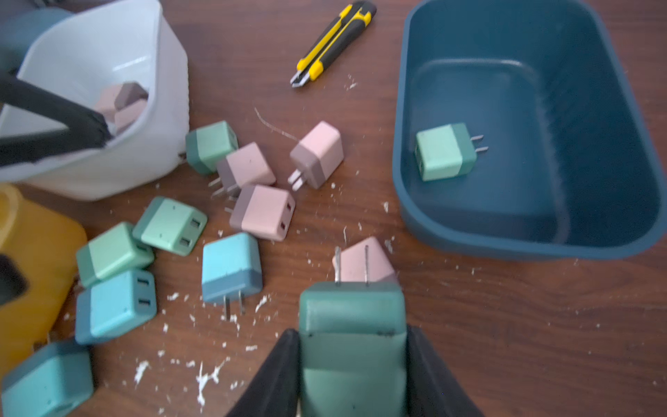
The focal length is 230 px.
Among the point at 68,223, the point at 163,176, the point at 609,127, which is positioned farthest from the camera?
the point at 163,176

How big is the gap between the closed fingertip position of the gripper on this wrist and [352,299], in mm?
17

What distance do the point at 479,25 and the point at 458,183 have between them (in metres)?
0.161

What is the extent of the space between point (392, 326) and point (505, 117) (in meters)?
0.269

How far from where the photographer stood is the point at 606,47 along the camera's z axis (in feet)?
0.621

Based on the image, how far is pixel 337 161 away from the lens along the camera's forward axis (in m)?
0.248

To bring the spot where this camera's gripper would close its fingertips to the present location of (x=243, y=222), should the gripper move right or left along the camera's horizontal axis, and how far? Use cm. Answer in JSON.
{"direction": "left", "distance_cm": 9.3}

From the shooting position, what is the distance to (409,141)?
0.250m

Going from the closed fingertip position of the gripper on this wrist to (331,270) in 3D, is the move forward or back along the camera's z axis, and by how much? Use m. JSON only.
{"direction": "forward", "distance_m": 0.121}

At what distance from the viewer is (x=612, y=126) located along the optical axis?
17.7cm

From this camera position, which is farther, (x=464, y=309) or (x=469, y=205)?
(x=469, y=205)

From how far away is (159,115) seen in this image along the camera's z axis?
24.4cm

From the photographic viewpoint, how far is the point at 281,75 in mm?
348

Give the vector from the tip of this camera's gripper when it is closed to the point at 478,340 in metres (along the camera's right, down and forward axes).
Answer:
(0.104, 0.044, 0.086)

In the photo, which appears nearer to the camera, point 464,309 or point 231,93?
point 464,309

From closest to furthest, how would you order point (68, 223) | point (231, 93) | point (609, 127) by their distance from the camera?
point (609, 127) < point (68, 223) < point (231, 93)

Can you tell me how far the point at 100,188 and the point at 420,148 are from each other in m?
0.332

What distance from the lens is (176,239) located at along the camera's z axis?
0.220 meters

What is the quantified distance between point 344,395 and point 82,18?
51.4 centimetres

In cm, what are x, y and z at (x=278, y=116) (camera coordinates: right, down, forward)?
(-8.6, -11.5, 31.1)

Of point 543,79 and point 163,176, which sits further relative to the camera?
point 163,176

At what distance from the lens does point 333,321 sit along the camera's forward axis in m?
0.094

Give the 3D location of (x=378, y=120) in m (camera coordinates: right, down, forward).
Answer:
(0.043, -0.103, 0.289)

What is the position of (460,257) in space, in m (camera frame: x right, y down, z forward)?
(0.104, 0.039, 0.208)

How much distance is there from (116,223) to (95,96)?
0.223 metres

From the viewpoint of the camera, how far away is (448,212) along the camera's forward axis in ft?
0.737

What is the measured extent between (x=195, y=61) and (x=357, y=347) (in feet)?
1.537
